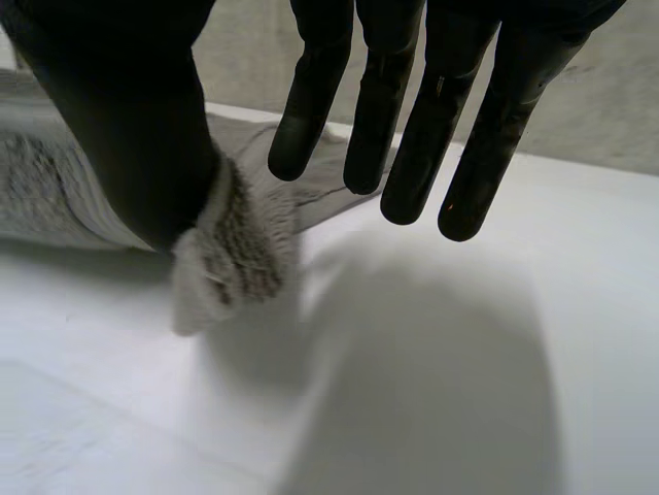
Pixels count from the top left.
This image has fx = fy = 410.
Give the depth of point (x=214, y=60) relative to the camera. approx. 70.0 cm
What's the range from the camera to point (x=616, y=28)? approx. 46.0 cm
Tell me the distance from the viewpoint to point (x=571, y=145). approx. 51.4 cm
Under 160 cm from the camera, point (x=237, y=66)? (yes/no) yes
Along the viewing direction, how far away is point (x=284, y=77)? approx. 65.3 cm
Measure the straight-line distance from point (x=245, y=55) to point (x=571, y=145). approx. 51.1 cm
